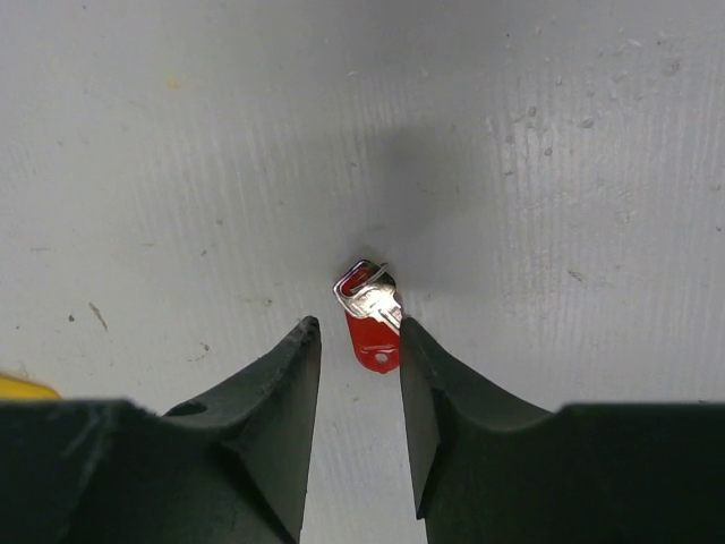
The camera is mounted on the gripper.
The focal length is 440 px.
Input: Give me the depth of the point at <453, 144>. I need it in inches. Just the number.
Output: 6.2
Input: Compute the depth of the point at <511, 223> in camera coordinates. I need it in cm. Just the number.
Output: 16.4
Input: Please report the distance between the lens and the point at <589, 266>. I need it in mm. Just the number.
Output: 164
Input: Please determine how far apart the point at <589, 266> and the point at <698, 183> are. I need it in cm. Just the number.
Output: 4.4
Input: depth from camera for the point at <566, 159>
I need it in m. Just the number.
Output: 0.153
